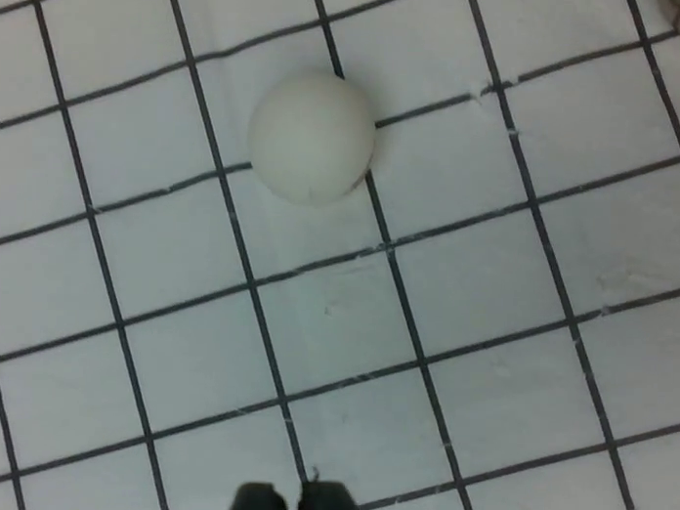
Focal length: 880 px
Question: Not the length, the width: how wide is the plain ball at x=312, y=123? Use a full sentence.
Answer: From the image, the width of the plain ball at x=312, y=123 is estimated at 4.0 cm.

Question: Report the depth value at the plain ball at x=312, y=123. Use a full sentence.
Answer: The plain ball at x=312, y=123 is at a depth of 26.5 cm.

